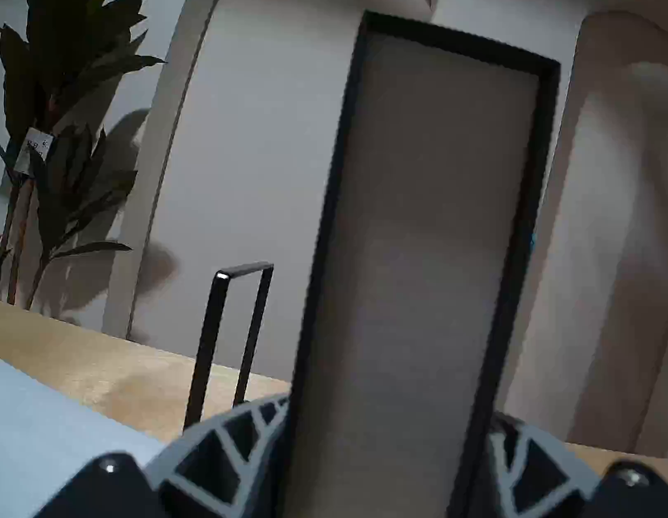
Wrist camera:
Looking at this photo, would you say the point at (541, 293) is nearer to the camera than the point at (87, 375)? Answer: nope
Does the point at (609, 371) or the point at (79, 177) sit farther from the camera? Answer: point at (609, 371)
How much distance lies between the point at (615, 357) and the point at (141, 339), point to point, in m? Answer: 1.84
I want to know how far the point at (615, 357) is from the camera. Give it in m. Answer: 1.42
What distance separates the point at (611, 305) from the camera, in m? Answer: 1.42
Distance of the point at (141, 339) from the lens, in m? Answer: 1.48
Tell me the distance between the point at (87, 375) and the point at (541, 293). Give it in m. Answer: 1.48
